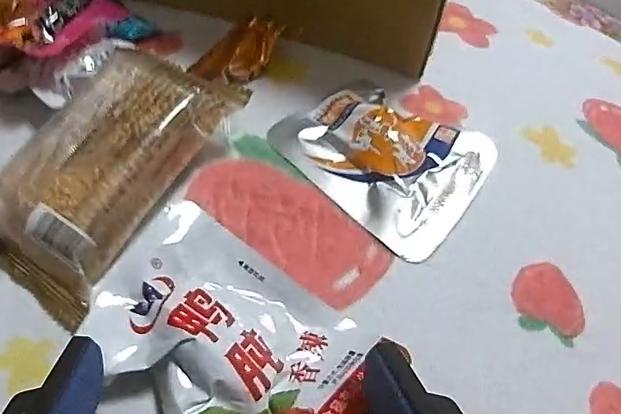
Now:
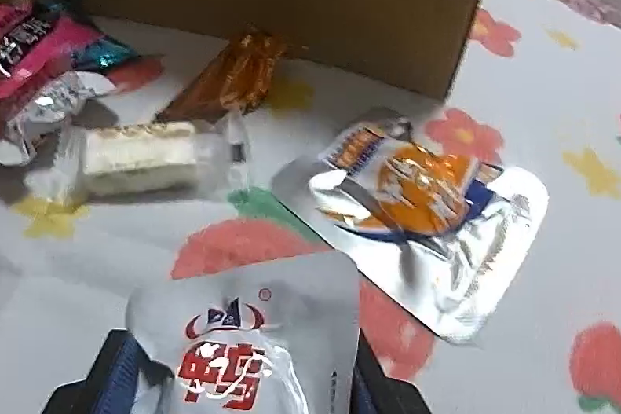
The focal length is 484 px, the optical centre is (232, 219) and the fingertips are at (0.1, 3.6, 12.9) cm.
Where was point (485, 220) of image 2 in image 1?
[441, 169]
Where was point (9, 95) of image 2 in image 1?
[55, 55]
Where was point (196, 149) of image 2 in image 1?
[207, 105]
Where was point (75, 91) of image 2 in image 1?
[110, 54]
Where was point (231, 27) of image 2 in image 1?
[240, 12]
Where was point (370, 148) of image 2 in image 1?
[349, 110]
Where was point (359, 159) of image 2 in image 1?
[340, 118]
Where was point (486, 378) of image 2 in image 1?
[436, 292]
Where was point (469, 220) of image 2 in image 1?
[427, 167]
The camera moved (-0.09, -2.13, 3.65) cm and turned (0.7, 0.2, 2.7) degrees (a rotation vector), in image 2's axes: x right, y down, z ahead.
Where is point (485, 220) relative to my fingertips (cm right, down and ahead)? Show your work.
Match in image 1: (441, 169)
Lens distortion: too large to triangulate
Depth: about 13.8 cm
Right of the camera: about 8.0 cm
Down from the camera: about 0.0 cm
Offset = (right, down, depth) - fingertips = (8.0, 0.0, 13.8) - (0.1, 3.6, 12.9) = (7.9, -3.6, 0.9) cm
Between the fingers? no
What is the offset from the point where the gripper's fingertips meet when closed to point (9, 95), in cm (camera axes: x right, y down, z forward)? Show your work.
Match in image 1: (55, 55)
Lens distortion: too large to triangulate
Depth: about 16.3 cm
Right of the camera: about -8.3 cm
Down from the camera: about -4.6 cm
Offset = (right, down, depth) - fingertips = (-8.3, -4.6, 16.3) - (0.1, 3.6, 12.9) = (-8.4, -8.2, 3.4) cm
Between the fingers? no
